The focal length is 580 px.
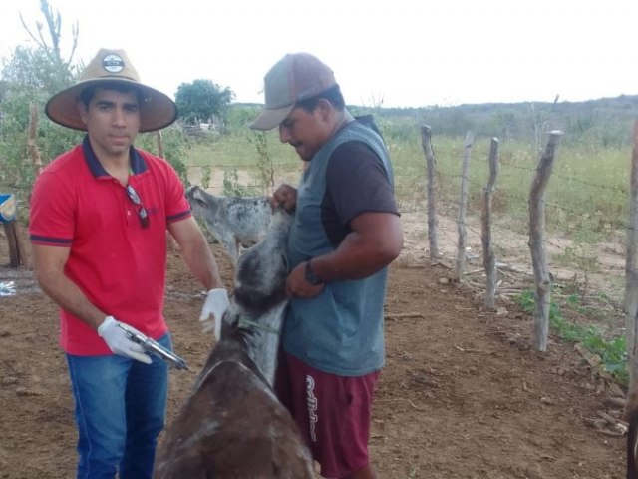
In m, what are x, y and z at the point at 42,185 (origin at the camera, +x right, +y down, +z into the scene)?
(-1.02, -0.20, 2.13)

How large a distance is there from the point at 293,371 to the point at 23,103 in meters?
9.45

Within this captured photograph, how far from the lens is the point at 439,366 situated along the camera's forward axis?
4.89 meters

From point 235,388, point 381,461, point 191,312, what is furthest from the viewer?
point 191,312

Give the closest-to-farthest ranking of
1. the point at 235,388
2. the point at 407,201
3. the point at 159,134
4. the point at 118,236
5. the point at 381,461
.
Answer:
the point at 235,388, the point at 118,236, the point at 381,461, the point at 159,134, the point at 407,201

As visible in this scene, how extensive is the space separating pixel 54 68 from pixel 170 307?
7.69m

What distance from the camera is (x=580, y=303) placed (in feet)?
20.7

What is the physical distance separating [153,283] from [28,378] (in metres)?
2.79

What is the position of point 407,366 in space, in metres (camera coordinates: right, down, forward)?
(0.74, 1.07, 4.87)

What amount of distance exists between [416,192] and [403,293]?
18.6 ft

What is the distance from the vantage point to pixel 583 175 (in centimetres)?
1176

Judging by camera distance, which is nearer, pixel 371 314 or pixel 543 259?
pixel 371 314

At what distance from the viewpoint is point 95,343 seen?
2.27 metres

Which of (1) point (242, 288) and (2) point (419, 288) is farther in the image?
(2) point (419, 288)

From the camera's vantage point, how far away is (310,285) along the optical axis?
1959 millimetres

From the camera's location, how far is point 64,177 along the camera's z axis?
7.09ft

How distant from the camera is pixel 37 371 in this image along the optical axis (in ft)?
15.3

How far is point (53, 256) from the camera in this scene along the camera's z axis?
2.12 m

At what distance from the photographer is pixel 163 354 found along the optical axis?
7.31 feet

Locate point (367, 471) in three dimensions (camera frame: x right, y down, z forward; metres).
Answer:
(0.19, 0.90, 2.24)

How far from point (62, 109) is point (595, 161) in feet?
41.6

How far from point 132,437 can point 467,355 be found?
3.25 metres
